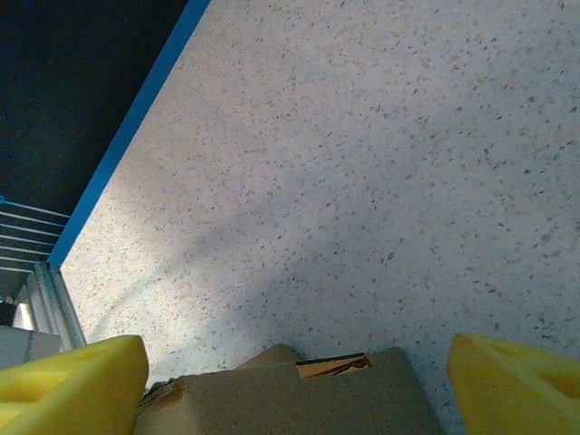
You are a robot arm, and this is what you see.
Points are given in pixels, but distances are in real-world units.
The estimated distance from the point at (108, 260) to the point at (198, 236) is 16.5 centimeters.
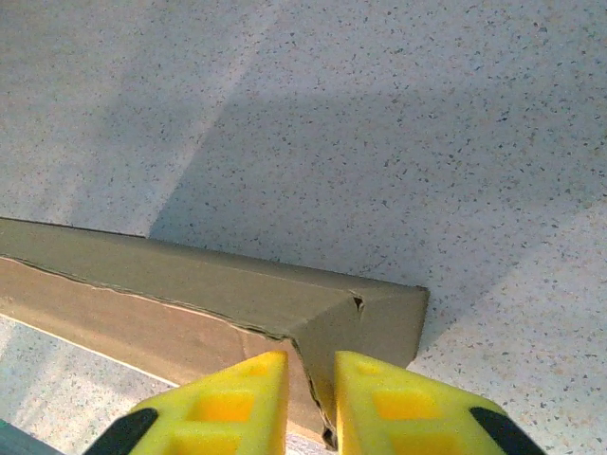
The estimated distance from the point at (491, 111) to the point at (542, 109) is 3.2 centimeters.
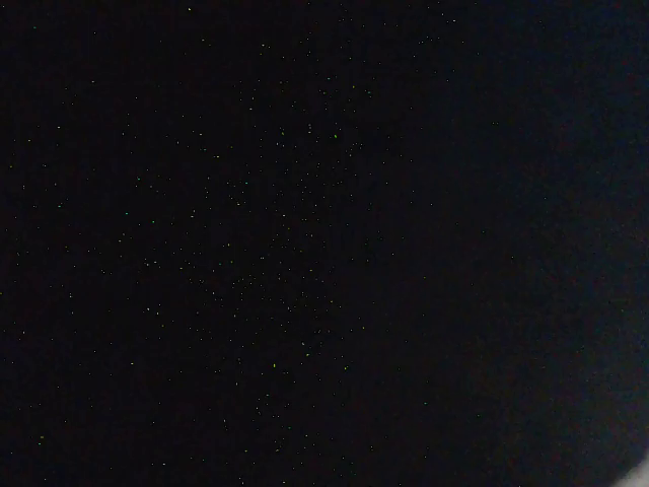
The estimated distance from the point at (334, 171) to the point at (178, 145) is 0.7 centimeters.
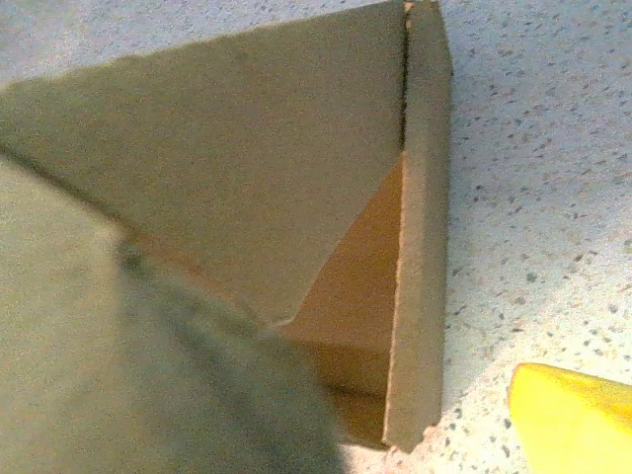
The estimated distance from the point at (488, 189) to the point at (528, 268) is 3.8 centimeters.
